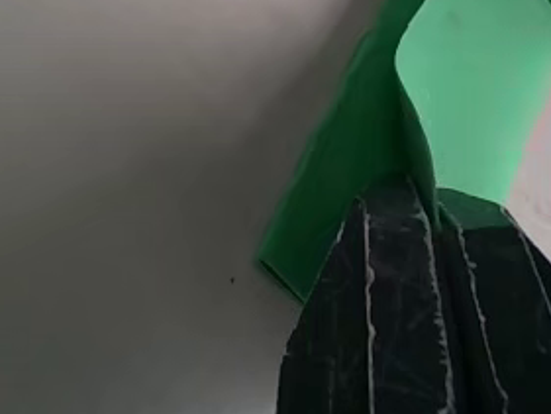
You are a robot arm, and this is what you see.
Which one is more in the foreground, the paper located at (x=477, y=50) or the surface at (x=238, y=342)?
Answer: surface at (x=238, y=342)
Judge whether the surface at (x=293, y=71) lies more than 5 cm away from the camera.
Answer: yes
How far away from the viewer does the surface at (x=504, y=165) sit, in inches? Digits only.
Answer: 4.7
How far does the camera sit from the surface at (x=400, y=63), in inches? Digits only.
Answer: 4.3
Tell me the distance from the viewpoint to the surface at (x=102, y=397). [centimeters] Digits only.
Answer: 7.6
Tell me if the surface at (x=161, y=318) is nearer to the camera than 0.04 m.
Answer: no
